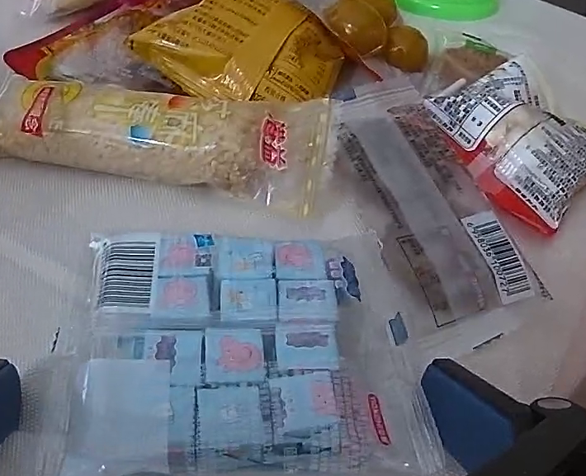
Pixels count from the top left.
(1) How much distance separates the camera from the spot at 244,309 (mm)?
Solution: About 155 mm.
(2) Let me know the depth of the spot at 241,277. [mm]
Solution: Roughly 163 mm from the viewpoint.
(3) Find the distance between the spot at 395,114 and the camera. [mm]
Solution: About 221 mm from the camera.
